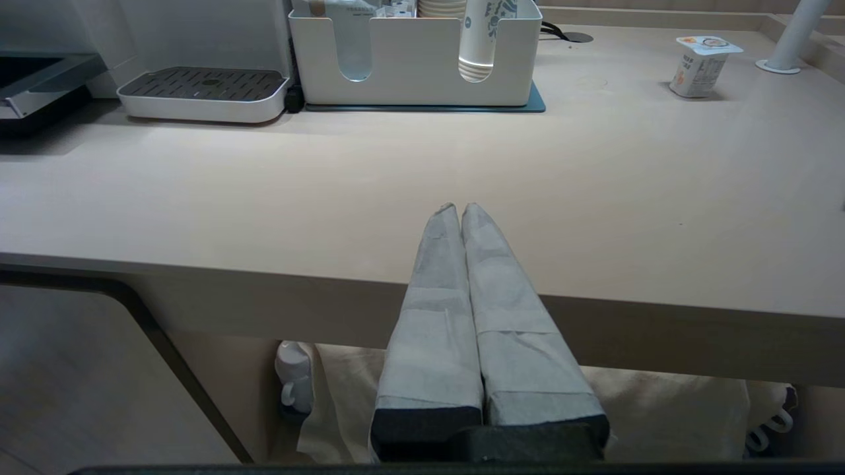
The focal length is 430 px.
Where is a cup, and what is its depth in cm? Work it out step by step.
Pixel: (703, 66)
Edge pixels: (701, 97), (711, 35)
Size in the image = √((711 − 701)² + (97 − 35)²) = 63 px
Physical size ≈ 7.8 cm
Depth = focal length × physical size / size in the image = 430 × 7.8 / 63 = 53.2 cm
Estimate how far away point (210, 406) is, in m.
0.520
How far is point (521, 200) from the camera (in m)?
0.401
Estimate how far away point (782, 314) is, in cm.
30.4
